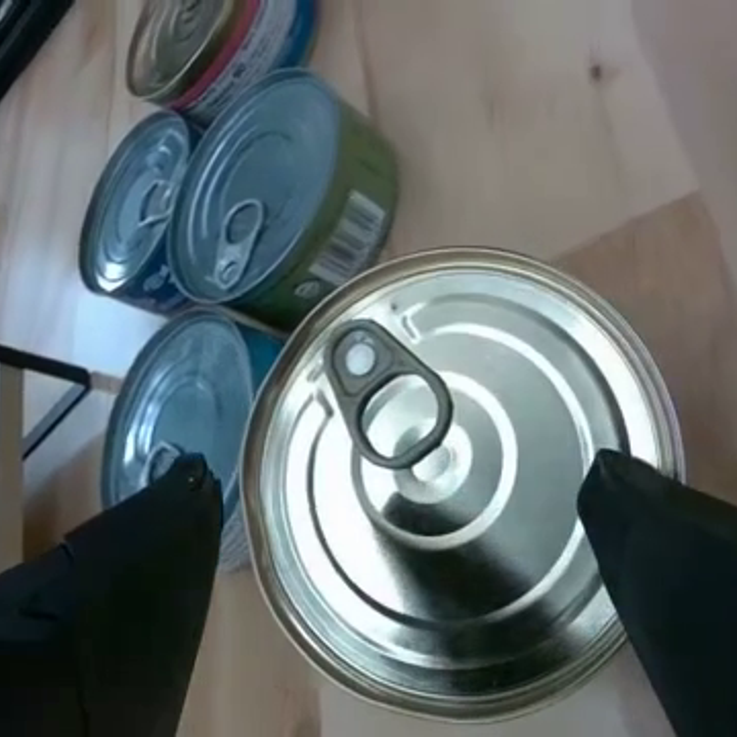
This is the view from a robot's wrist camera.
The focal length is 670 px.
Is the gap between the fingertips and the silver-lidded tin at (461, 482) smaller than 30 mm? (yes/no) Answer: Yes
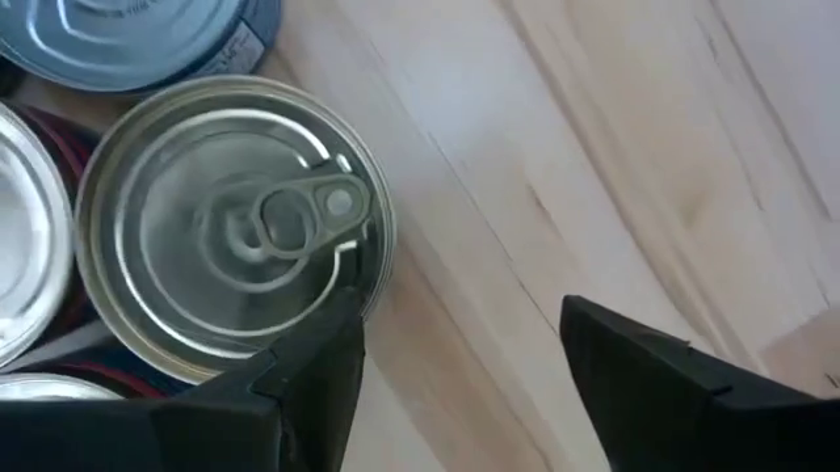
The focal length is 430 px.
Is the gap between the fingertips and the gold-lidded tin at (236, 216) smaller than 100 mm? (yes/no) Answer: Yes
